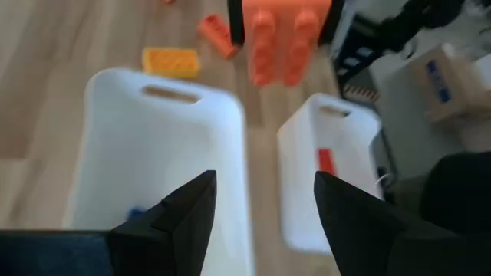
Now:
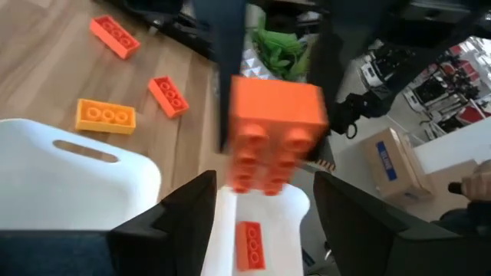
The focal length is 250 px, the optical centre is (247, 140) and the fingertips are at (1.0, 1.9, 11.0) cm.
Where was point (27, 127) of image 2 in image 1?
[118, 77]
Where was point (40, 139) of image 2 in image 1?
[130, 87]
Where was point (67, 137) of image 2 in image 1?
[154, 81]
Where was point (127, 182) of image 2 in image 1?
[209, 119]
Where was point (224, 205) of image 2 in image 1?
[300, 133]
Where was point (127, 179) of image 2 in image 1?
[208, 116]
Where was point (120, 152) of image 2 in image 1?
[201, 91]
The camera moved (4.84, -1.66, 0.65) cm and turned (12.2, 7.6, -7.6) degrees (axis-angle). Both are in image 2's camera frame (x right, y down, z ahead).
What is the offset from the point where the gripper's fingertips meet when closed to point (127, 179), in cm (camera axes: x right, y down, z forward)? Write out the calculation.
In image 1: (208, 116)
Lens distortion: small
Without the rotation = (208, 116) rotated by (-12.2, -7.6, 7.6) degrees = (173, 162)
Parallax in x = 173 - 127 = 46 px
Pixels from centre = 173 - 247 = -74 px
Depth = (focal length × move right - pixels from centre × move ahead) / parallax = (250 × 4.84 - (-74) × 0.65) / 46 = (1210 - (-48.1)) / 46 = 1258.1 / 46 = 27.3 cm
Right of the camera = (x - centre x) × depth / focal length = (127 - 247) × 27.3 / 250 = -13.1 cm
Down from the camera = (y - centre y) × depth / focal length = (179 - 140) × 27.3 / 250 = 4.3 cm
Offset = (right, down, depth) - fingertips = (-13.1, 4.3, 27.3) - (1.0, 1.9, 11.0) = (-14.1, 2.4, 16.3) cm
Would the fingertips close on that exact spot? no
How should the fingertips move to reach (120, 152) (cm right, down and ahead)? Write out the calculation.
In image 1: (201, 91)
Lens distortion: small
Without the rotation = (201, 91) rotated by (-12.2, -7.6, 7.6) degrees = (171, 136)
Parallax in x = 171 - 120 = 51 px
Pixels from centre = 171 - 247 = -76 px
Depth = (focal length × move right - pixels from centre × move ahead) / parallax = (250 × 4.84 - (-76) × 0.65) / 51 = (1210 - (-49.4)) / 51 = 1259.4 / 51 = 24.7 cm
Right of the camera ≈ -12.7 cm
Down from the camera ≈ 1.2 cm
Offset = (right, down, depth) - fingertips = (-12.7, 1.2, 24.7) - (1.0, 1.9, 11.0) = (-13.7, -0.7, 13.7) cm
Would the fingertips close on that exact spot? no
